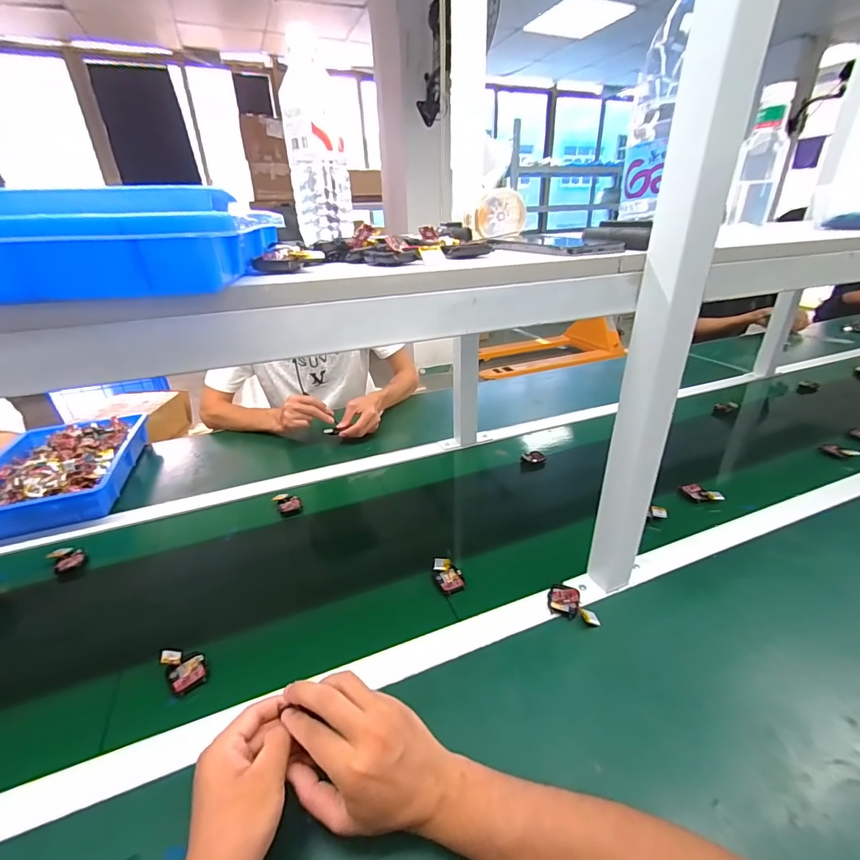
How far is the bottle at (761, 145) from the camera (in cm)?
71.8
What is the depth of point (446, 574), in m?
0.587
